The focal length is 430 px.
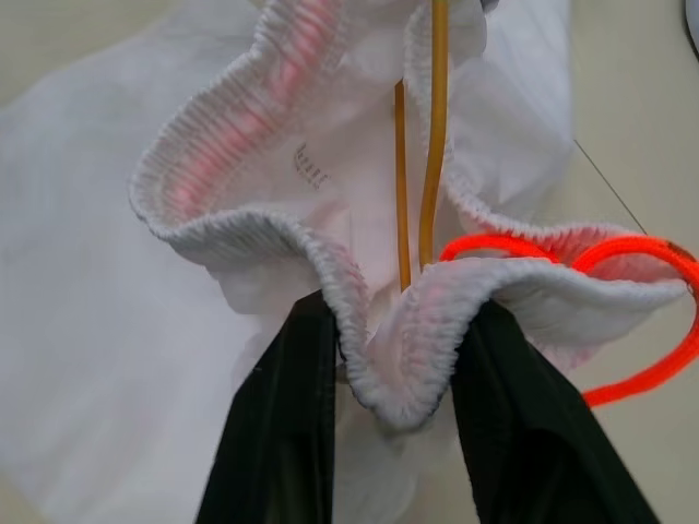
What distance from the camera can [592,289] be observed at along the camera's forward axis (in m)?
0.076

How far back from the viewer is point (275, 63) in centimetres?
10.4

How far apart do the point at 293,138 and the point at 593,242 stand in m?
0.082

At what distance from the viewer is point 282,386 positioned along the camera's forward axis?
0.207 ft

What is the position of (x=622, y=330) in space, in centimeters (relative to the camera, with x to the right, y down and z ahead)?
(5.6, 1.4, 8.7)

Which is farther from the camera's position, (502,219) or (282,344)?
(502,219)

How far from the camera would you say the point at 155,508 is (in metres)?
0.159

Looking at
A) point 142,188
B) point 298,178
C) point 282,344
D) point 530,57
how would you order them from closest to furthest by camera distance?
point 282,344 < point 142,188 < point 298,178 < point 530,57

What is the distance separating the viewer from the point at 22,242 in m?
0.178

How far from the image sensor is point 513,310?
0.083 m

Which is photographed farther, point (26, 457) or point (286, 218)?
point (26, 457)

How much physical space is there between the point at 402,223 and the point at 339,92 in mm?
54

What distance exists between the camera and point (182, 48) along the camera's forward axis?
223mm

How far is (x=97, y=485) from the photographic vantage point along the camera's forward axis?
157mm

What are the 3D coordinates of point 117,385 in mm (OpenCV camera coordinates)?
(-90, 49, 168)

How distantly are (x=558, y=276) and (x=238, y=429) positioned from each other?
0.188ft

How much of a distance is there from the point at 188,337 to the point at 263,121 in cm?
10.6

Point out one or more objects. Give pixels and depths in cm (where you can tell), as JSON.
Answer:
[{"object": "gathered waistband", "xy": [220, 143], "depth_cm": 10.6}, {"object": "orange-red drawstring", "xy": [617, 247], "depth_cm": 9.0}, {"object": "thin tan wire hanger", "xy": [436, 131]}]
